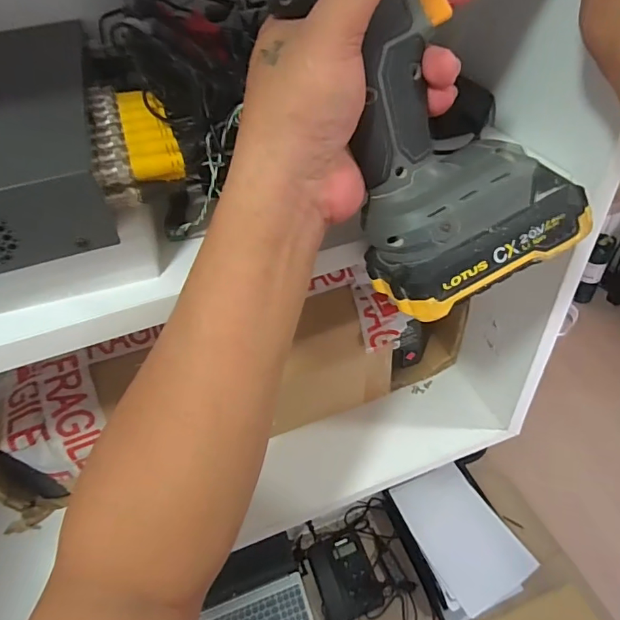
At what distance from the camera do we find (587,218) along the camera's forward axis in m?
0.251

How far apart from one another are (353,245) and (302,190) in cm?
8.9

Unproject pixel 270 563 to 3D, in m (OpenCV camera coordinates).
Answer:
(-0.110, 0.701, 1.311)

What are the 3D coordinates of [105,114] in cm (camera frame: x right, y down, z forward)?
(-13.0, -12.4, 30.2)

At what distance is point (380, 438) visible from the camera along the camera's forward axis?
0.538 metres

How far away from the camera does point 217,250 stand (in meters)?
0.229

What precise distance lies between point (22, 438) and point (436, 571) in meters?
1.120

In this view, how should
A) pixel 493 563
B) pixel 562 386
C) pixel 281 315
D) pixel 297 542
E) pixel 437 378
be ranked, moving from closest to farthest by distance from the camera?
pixel 281 315
pixel 437 378
pixel 493 563
pixel 297 542
pixel 562 386

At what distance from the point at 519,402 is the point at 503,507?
110.4cm

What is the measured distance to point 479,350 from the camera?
1.766 feet

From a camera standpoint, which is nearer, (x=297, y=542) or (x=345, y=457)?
(x=345, y=457)

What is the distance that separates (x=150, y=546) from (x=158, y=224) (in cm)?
19.6

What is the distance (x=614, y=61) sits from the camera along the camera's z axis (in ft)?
0.781

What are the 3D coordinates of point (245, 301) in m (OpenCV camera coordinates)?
(-0.032, -0.004, 0.233)

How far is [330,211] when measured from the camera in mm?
243

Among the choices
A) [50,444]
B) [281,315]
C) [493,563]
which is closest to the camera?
[281,315]

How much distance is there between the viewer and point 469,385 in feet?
1.889

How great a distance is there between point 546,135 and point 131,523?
37.1cm

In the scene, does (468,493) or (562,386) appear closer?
(468,493)

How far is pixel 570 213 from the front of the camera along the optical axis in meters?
0.246

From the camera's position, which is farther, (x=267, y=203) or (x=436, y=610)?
(x=436, y=610)

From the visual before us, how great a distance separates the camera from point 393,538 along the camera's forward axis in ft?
4.342

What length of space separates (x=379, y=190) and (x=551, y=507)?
2.178m
